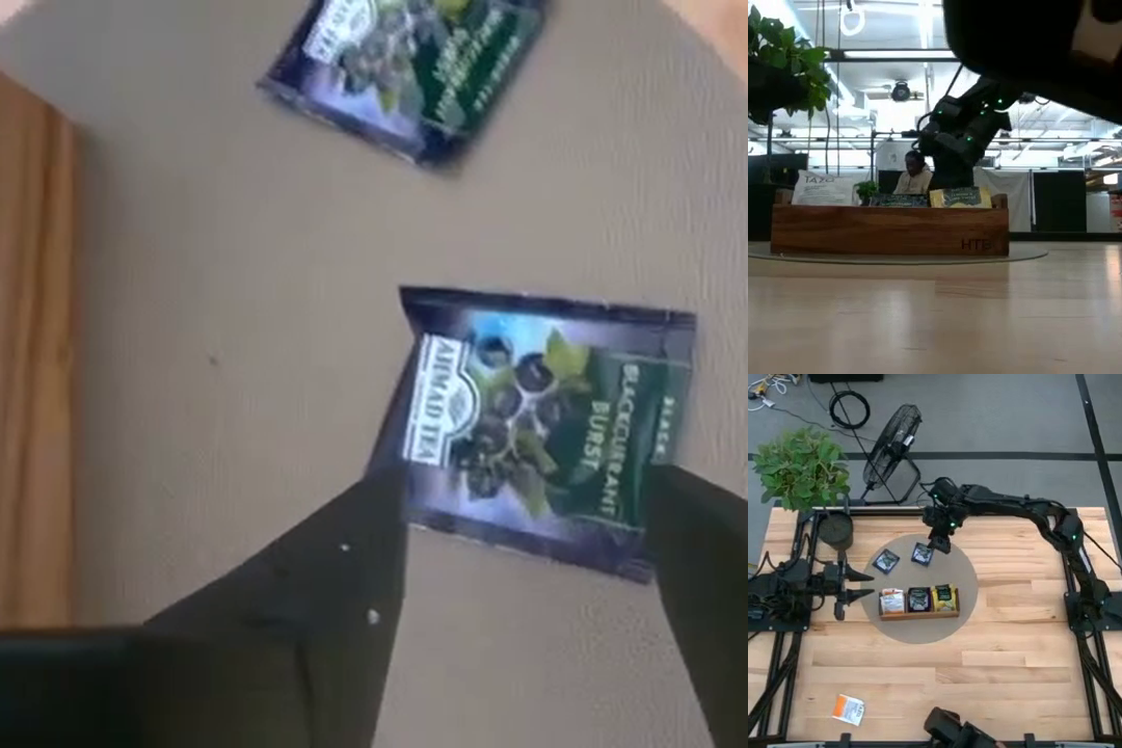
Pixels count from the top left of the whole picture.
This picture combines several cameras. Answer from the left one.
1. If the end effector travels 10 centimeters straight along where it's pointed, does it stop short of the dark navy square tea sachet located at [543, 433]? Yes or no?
no
